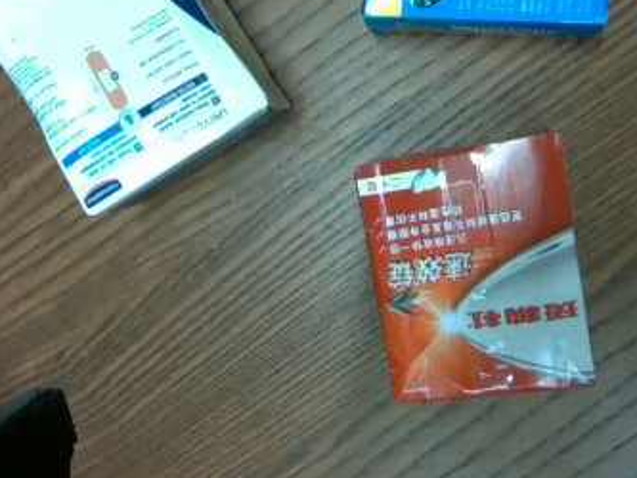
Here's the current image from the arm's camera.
(1) Judging by the image, how wide do you think the red box is?
[A] 6.8 cm
[B] 14.2 cm
[C] 1.6 cm
[D] 3.3 cm
Solution: [A]
(2) Give the depth of the red box relative to the camera.
[A] 6.1 cm
[B] 11.4 cm
[C] 3.3 cm
[D] 21.3 cm
Solution: [D]
